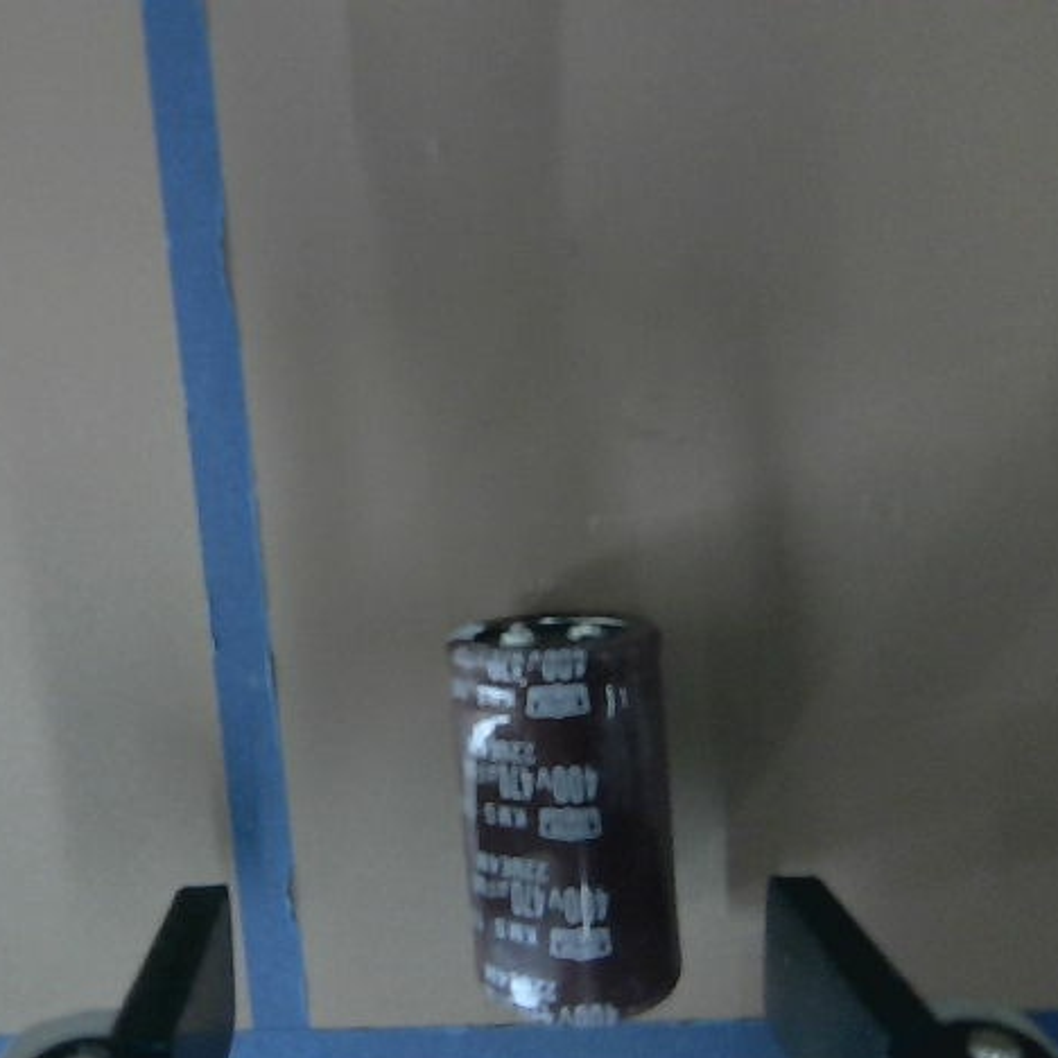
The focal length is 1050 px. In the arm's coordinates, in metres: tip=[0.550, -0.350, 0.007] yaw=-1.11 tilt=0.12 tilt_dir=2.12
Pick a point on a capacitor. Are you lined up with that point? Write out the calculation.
Capacitor: pixel (564, 812)
Spot straight below the gripper: (491, 921)
Gap right in the picture ≈ 0.010 m
Gap up in the picture ≈ 0.025 m
Picture right, in the arm's axes = (cos(yaw), sin(yaw)) = (cos(-1.11), sin(-1.11)) = (0.445, -0.896)
Picture up, in the arm's axes = (-sin(yaw), cos(yaw)) = (0.896, 0.445)
Move = gap right * picture right + gap up * picture up = 0.010 * (0.445, -0.896) + 0.025 * (0.896, 0.445) = (0.027, 0.002) m
Target = tip + move = (0.550, -0.350) + (0.027, 0.002) = (0.577, -0.348) m
Length of the move = sqrt(0.027^2 + 0.002^2) = 0.027 m
Lined up (within 0.02 m)? 0.027 >= 0.02, so no
